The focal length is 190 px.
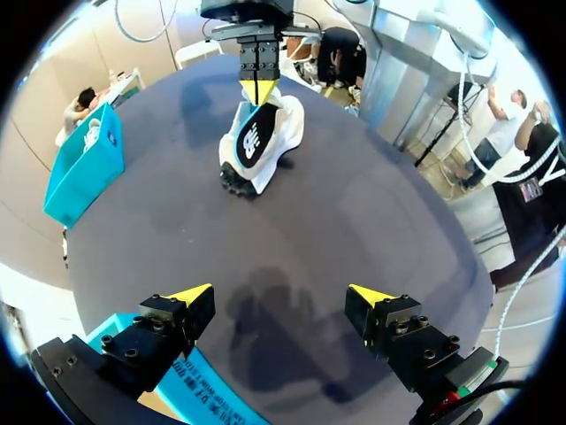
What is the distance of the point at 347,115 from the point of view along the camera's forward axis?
1.543 ft

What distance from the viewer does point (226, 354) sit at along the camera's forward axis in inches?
9.12

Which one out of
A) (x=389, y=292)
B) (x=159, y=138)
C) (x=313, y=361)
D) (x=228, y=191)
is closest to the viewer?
(x=313, y=361)

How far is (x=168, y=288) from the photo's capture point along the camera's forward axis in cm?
27.0

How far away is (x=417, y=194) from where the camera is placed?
36.7cm

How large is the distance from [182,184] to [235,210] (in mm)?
142

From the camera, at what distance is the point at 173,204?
0.339 metres

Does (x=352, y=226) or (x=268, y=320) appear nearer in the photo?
(x=268, y=320)

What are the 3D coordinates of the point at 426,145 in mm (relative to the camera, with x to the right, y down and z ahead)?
(1639, -802, 1524)

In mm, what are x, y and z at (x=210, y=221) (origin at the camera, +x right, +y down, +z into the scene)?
(-129, 9, 326)

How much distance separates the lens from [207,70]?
0.630m

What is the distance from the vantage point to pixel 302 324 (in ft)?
0.848

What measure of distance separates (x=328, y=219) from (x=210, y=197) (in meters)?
0.230

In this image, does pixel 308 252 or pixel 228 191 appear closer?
pixel 308 252

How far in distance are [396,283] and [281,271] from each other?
0.217 meters

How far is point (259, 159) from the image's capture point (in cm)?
28.0

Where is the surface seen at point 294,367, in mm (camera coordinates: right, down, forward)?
(22, 240, 226)

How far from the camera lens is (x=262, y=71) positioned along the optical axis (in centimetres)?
16.3

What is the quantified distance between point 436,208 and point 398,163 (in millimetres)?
155

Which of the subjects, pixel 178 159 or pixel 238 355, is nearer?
pixel 238 355

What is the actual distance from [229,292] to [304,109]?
19.47 inches

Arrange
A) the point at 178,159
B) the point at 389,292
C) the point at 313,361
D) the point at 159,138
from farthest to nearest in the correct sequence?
the point at 159,138 → the point at 178,159 → the point at 389,292 → the point at 313,361

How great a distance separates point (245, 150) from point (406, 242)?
1.123 ft
